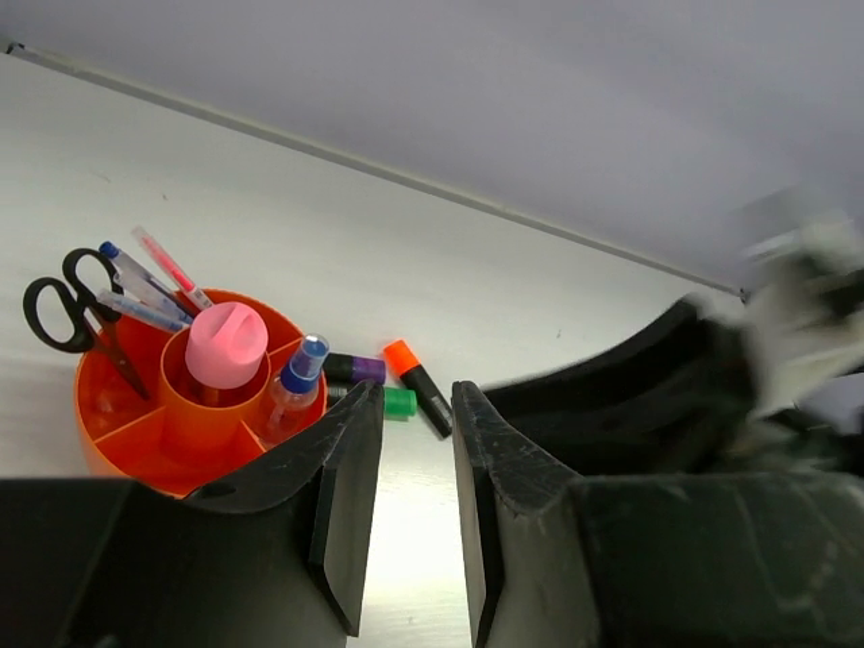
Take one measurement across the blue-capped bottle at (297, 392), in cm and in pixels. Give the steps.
Physical size ≈ 3.0 cm
Endpoints: (272, 383), (314, 399)
Apparent size = sqrt((314 - 272)^2 + (399 - 383)^2) = 45 px
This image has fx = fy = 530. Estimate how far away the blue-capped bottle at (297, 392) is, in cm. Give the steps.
Depth = focal length * physical size / apparent size = 530 * 3.0 / 45 = 35.3 cm
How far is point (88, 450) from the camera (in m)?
0.294
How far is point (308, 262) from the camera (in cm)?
54.6
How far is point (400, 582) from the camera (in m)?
0.409
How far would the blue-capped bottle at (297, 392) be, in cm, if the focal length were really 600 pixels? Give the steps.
Depth = focal length * physical size / apparent size = 600 * 3.0 / 45 = 40.0 cm
